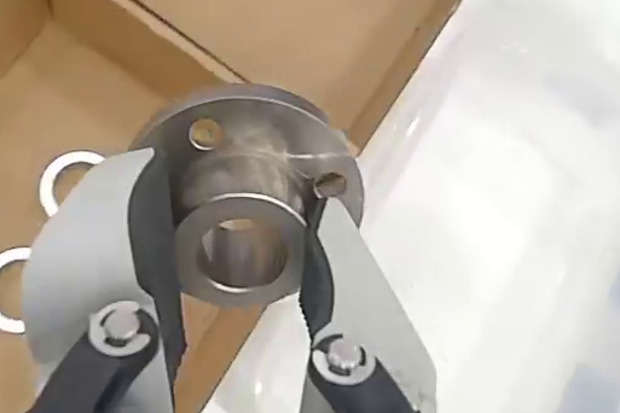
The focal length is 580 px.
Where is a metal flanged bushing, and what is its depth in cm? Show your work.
Location: (249, 155)
Edge pixels: (224, 87), (291, 292)
Size in the image = sqrt((291 - 224)^2 + (292 - 87)^2) = 216 px
Physical size ≈ 4.8 cm
Distance from the camera = focal length * physical size / size in the image = 580 * 4.8 / 216 = 12.9 cm
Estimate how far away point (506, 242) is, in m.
0.429
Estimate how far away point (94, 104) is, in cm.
37.6
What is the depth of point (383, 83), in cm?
41.6
